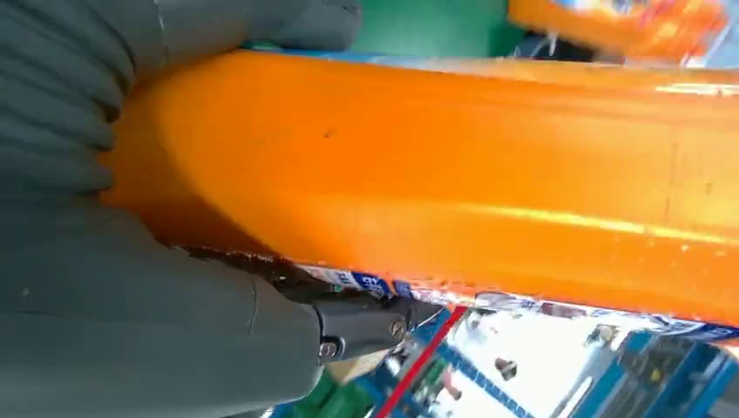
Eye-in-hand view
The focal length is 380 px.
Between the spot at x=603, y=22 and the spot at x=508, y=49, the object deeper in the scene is the spot at x=508, y=49.
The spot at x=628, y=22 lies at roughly 0.52 meters from the camera.
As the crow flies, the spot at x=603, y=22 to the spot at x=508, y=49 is 0.21 meters.
